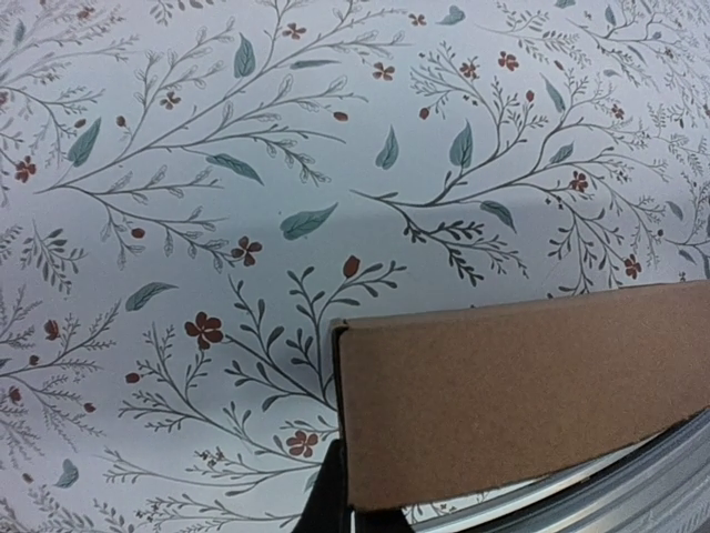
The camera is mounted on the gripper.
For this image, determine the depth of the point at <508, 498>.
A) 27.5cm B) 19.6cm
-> B)
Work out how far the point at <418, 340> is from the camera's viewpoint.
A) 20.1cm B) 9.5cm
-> B)
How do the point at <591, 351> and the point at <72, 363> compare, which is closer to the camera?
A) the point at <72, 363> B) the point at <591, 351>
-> B)
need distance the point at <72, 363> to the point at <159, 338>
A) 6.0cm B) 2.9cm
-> A)
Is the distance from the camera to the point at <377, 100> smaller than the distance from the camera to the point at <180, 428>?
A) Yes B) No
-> B)
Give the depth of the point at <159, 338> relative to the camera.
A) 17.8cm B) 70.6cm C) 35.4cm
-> A)
